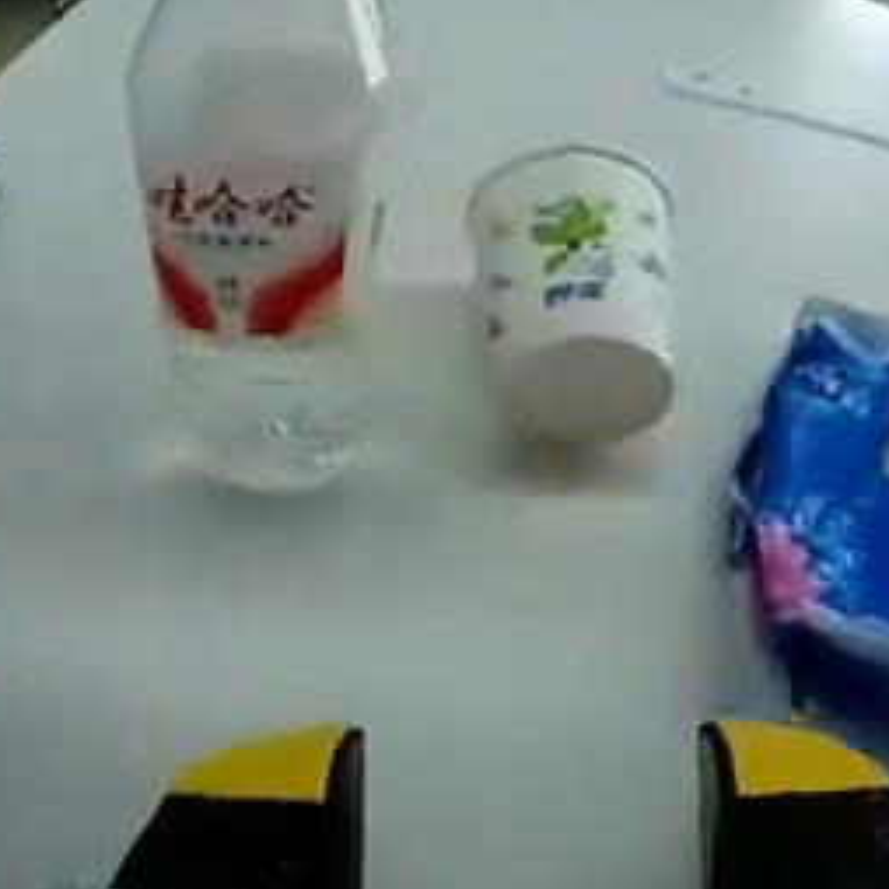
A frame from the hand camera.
If this image were projected onto a thin translucent screen, which side of the blue tissue pack would the paper cup seem to be on, left or right, to someone standing behind the screen?
A: right
B: left
Answer:
A
If the camera panned right, would the blue tissue pack's distance from the centre of the view grow?
A: yes
B: no
Answer:
B
